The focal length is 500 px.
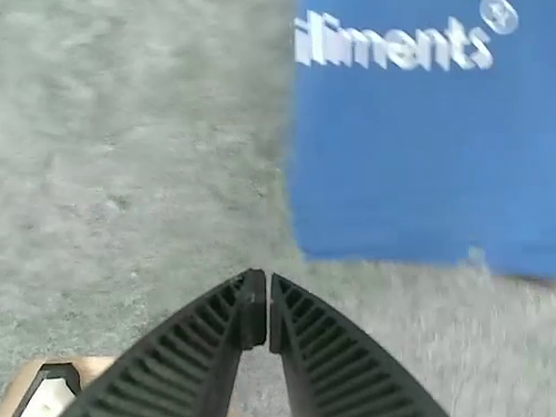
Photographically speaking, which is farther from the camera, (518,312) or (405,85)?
(518,312)

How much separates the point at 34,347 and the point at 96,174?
3.59 inches

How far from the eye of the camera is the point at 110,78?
0.748ft

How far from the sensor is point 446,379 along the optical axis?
278 millimetres

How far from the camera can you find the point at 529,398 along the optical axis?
11.27 inches

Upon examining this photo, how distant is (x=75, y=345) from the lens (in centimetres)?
25.2

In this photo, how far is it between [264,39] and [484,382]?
0.222 meters

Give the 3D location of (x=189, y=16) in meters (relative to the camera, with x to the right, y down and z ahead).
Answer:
(-0.039, -0.086, 0.226)

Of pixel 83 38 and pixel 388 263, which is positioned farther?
pixel 388 263

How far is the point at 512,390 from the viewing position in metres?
0.284

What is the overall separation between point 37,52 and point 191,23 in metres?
0.068

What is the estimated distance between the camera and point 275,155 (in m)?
0.242

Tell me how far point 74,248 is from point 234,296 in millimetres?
145

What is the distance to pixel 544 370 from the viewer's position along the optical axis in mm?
283

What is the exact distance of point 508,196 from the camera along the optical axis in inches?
8.31

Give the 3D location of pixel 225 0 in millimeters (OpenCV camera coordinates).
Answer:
(-24, -93, 226)

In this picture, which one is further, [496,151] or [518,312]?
[518,312]

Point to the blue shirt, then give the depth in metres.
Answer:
[445,138], 0.209 metres
